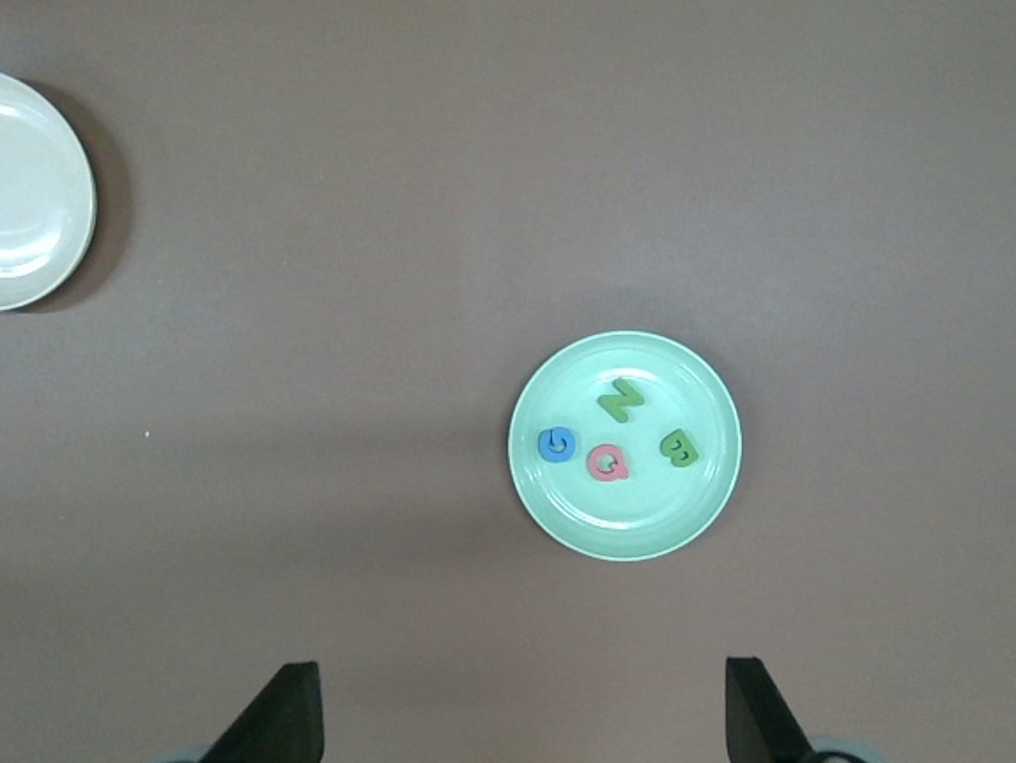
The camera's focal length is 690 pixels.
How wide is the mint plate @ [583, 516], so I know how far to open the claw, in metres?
Approx. 0.20 m.
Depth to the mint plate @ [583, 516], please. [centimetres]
Approx. 60 cm.
